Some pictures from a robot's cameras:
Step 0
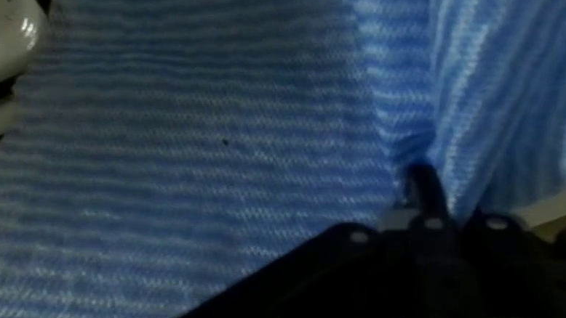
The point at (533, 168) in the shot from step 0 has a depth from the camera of 160mm.
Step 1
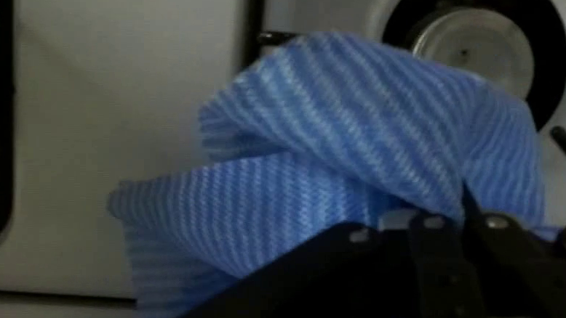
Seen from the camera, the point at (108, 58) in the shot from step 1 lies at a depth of 245mm.
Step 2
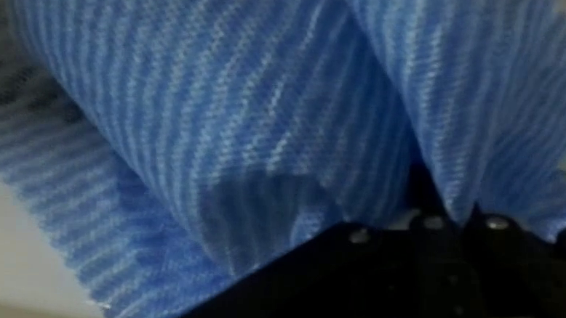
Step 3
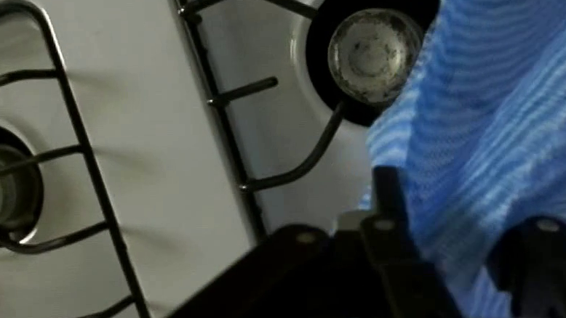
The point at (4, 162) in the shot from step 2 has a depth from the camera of 169mm.
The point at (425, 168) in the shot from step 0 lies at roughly 158mm from the camera.
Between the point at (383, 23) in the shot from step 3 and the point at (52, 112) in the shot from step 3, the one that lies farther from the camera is the point at (52, 112) in the shot from step 3.
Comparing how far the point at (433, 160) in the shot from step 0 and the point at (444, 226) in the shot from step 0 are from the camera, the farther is the point at (433, 160) in the shot from step 0.
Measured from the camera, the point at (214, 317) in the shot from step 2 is 96mm away.
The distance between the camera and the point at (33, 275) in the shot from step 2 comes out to 153mm.
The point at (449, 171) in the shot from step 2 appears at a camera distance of 137mm.
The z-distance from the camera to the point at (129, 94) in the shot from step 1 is 247mm.
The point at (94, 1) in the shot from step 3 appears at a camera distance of 380mm.
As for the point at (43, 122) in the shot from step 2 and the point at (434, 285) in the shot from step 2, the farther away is the point at (43, 122) in the shot from step 2.
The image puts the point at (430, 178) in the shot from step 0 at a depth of 151mm.
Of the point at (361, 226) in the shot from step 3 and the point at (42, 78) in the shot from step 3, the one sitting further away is the point at (42, 78) in the shot from step 3.
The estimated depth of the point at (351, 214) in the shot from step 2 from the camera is 156mm.
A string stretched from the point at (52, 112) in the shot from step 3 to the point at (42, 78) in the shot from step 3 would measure 32mm.
